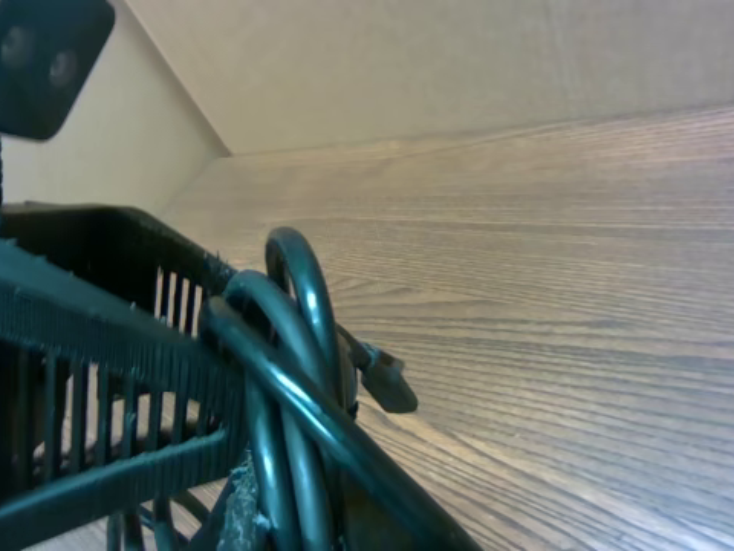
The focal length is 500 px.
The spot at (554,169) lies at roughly 516 millimeters from the camera.
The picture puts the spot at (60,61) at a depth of 117 millimeters.
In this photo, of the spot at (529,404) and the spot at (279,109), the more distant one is the spot at (279,109).
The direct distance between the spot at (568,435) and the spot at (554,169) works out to 286 millimeters.
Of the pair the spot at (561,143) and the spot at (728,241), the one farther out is the spot at (561,143).
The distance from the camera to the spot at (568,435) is 330 millimeters.
